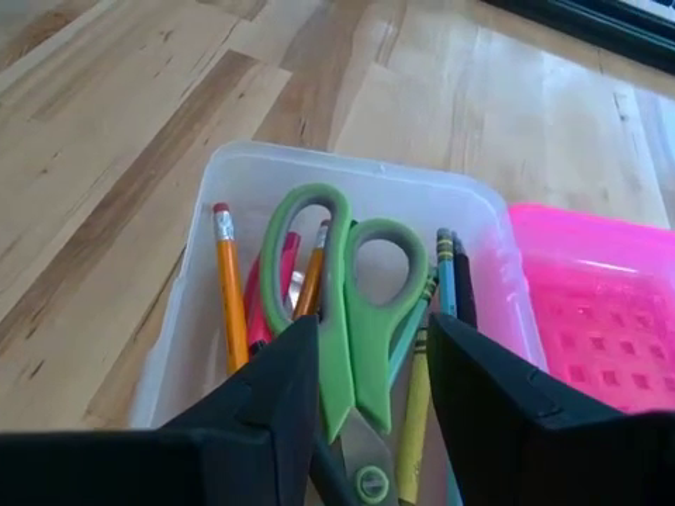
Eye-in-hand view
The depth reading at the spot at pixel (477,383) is 2.9 inches.
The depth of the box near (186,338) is 6.9 inches.
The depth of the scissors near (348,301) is 6.1 inches.
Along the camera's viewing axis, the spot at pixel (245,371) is 2.9 inches out.
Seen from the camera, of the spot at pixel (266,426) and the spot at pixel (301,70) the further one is the spot at pixel (301,70).
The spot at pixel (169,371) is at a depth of 6.6 inches.
